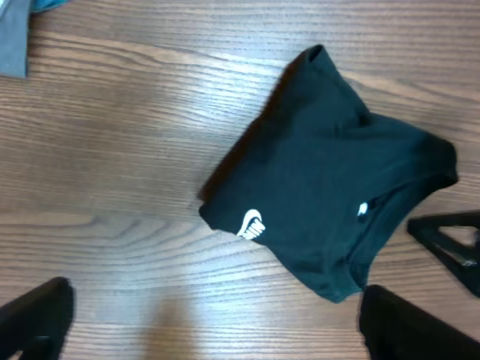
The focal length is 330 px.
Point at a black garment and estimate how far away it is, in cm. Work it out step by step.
Location: (339, 168)
Endpoints: (276, 254), (380, 115)
Size in the image = sqrt((380 - 276)**2 + (254 - 115)**2) = 174 px
Real size ~ 17.3 cm
Distance from the camera = focal length * real size / size in the image = 330 * 17.3 / 174 = 32.8 cm
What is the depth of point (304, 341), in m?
0.381
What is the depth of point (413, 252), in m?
0.370
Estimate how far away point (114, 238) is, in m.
0.323
